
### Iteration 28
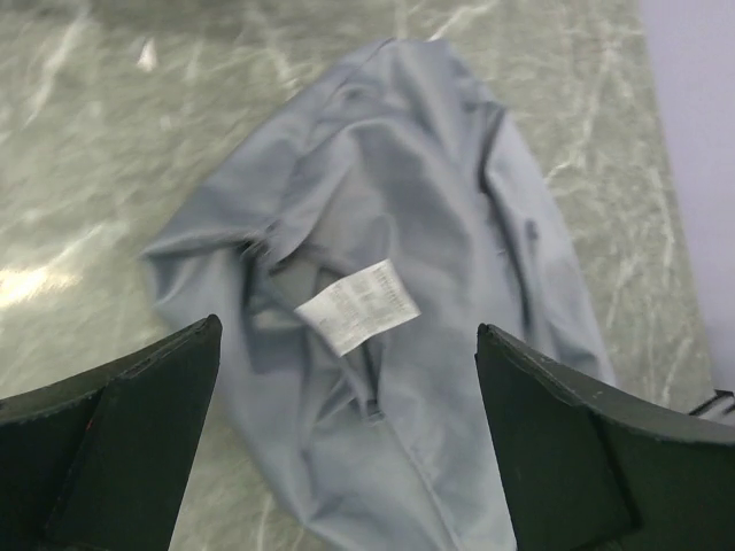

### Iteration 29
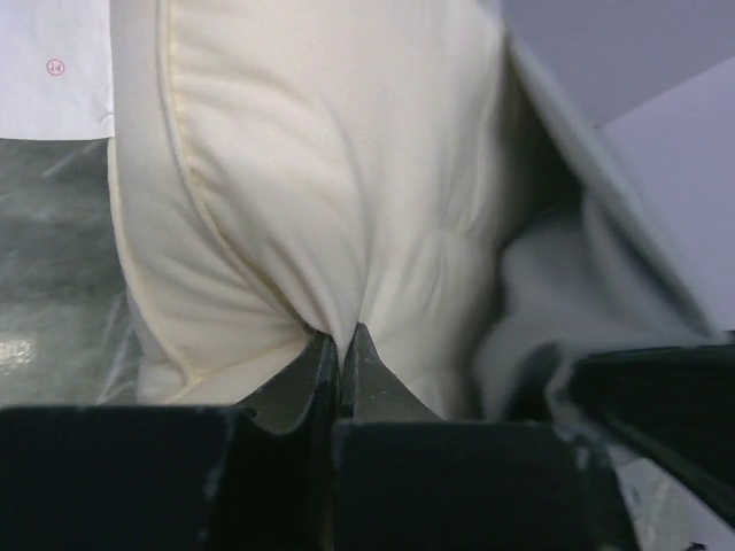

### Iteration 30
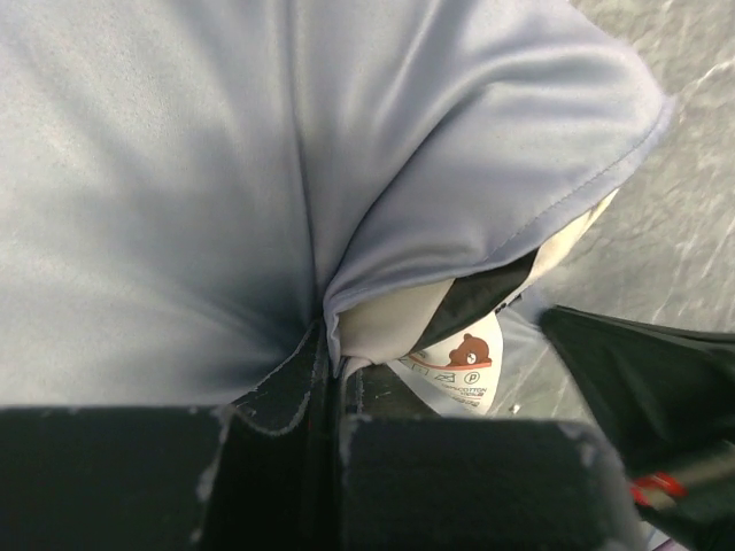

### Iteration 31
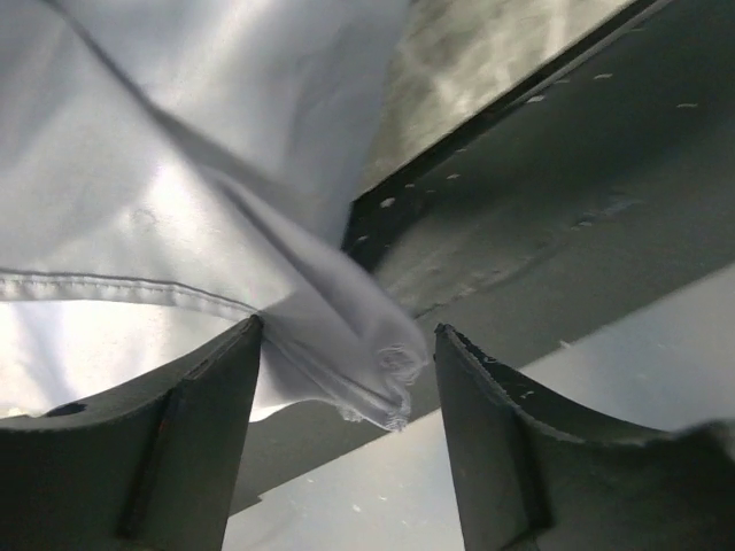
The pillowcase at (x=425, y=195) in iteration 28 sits 32 cm from the camera.
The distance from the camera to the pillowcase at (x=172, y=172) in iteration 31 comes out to 16 cm.
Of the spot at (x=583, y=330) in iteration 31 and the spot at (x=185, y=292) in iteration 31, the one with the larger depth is the spot at (x=583, y=330) in iteration 31.
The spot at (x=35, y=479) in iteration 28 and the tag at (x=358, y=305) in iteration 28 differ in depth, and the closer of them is the spot at (x=35, y=479) in iteration 28.
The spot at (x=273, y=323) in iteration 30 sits 19 cm from the camera.
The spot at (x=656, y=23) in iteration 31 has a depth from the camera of 17 cm.
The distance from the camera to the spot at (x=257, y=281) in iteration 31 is 16 cm.
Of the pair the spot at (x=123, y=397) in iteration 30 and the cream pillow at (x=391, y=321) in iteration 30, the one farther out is the spot at (x=123, y=397) in iteration 30.
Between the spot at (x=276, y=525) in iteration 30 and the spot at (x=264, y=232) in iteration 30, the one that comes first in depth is the spot at (x=276, y=525) in iteration 30.
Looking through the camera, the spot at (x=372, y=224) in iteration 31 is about 22 cm away.
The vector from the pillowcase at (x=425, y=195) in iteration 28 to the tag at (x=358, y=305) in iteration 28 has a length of 9 cm.
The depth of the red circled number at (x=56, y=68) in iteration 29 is 29 cm.
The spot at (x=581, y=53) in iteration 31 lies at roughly 18 cm from the camera.
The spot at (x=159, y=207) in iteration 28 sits 28 cm from the camera.
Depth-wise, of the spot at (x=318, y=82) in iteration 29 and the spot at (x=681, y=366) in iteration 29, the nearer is the spot at (x=681, y=366) in iteration 29.
